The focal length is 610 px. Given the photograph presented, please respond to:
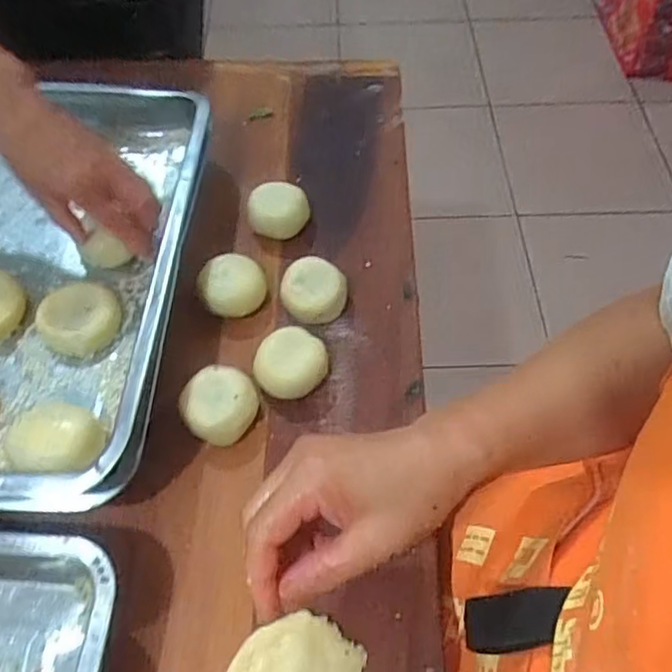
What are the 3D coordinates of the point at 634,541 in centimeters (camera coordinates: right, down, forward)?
(11.2, 7.7, 22.8)

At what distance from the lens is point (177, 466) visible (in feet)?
1.45

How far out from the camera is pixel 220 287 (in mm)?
508

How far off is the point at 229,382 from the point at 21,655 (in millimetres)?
211

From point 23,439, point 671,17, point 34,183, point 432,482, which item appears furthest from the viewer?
point 671,17

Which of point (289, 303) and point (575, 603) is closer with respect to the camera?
point (575, 603)

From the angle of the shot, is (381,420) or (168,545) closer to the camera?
(168,545)

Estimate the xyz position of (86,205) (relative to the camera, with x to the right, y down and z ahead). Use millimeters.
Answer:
(-193, -101, 470)

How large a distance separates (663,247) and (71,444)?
1.63m

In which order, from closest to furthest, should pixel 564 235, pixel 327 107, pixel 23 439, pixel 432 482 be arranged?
1. pixel 432 482
2. pixel 23 439
3. pixel 327 107
4. pixel 564 235

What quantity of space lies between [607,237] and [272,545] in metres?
1.47

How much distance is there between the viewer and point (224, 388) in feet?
1.46

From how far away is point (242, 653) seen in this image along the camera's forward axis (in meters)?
0.37

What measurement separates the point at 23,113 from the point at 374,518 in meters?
0.37

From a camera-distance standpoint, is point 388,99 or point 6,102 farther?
point 388,99

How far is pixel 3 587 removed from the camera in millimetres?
389

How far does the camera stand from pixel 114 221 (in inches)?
18.87

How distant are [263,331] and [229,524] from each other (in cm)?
15.6

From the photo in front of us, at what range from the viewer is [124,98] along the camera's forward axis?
590 millimetres

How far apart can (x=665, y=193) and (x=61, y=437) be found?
1481 mm

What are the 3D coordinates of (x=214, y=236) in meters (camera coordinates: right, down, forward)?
(-0.109, -0.090, 0.549)

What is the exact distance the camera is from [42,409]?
40.8 cm

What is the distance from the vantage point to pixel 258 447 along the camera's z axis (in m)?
0.45
